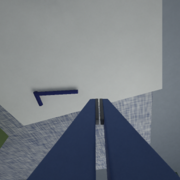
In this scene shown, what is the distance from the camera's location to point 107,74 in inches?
7.04

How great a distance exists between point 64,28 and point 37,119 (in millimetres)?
194

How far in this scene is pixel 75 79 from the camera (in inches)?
7.34

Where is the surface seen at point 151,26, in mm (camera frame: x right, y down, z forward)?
(81, -84, 136)

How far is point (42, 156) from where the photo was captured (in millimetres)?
346

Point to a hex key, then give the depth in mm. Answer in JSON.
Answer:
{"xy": [52, 93], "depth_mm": 196}

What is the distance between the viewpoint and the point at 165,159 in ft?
5.82

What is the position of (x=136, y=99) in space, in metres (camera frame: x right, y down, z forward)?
(0.092, 0.018, 0.208)

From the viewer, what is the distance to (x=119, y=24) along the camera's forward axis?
137 millimetres

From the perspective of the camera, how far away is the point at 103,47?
155mm

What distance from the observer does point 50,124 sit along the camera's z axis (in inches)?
10.11

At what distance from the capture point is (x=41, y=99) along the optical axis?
21.5cm
